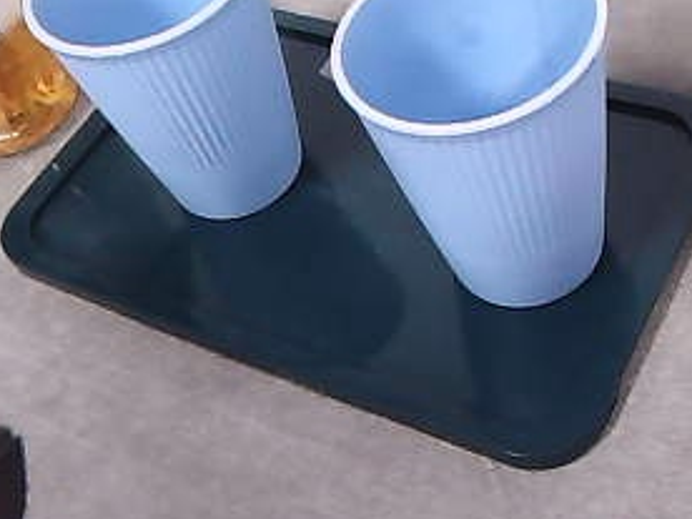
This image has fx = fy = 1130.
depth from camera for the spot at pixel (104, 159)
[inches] approx. 19.4 inches
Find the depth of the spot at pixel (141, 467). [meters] approx. 0.401 meters
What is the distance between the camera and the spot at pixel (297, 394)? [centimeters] approx. 40.2 centimeters
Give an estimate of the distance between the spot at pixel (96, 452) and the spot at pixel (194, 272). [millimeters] approx. 76 millimeters
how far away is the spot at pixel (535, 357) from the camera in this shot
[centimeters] approx. 37.9 centimeters
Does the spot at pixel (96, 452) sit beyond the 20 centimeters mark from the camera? yep
